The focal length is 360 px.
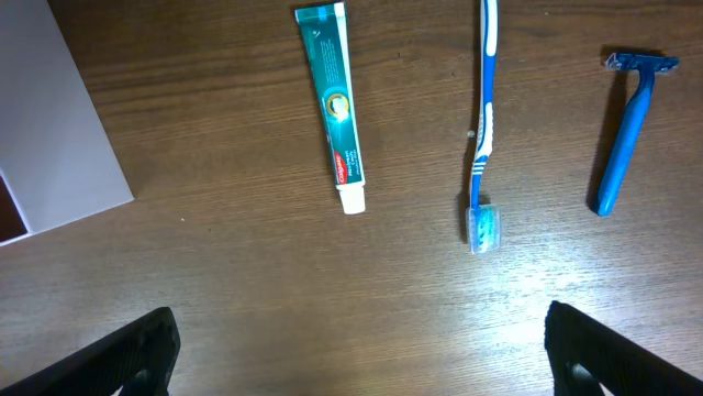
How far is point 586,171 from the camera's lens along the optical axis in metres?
0.267

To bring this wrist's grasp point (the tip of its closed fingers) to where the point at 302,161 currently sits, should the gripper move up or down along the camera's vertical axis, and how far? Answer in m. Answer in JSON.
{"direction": "up", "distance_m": 0.062}

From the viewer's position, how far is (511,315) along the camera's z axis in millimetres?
295

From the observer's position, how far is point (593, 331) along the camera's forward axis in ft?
0.248

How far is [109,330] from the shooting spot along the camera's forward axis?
12.39 inches

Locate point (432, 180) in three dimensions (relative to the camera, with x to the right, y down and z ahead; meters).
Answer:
(0.064, -0.012, 0.274)

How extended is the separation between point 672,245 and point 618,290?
0.171ft

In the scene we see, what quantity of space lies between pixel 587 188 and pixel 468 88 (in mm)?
120

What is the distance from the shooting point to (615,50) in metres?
0.249

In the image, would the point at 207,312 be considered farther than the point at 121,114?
Yes

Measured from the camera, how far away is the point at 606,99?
25.6cm

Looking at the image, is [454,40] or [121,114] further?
[121,114]

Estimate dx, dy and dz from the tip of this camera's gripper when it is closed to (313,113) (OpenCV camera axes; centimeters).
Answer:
(-2.6, -9.7, 17.2)

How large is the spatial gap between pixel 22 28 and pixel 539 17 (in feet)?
1.138

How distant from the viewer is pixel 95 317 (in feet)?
1.025

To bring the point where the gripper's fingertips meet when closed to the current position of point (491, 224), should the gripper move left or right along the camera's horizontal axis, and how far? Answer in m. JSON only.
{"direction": "right", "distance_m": 0.108}

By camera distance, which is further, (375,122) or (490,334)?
(490,334)

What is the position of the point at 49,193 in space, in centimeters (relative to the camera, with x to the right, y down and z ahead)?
(-18.9, -0.2, 22.4)

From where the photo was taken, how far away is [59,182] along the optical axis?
0.764 ft

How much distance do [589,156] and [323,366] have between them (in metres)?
0.275

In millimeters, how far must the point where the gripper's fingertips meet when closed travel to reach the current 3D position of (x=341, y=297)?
209

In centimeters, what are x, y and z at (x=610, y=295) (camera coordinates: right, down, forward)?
(21.3, 8.0, 28.7)

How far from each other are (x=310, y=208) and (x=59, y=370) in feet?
0.727

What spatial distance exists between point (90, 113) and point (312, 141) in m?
0.171

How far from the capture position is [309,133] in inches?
10.63

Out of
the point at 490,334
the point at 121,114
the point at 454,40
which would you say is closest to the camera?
the point at 454,40

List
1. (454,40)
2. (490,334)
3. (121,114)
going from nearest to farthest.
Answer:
(454,40)
(121,114)
(490,334)
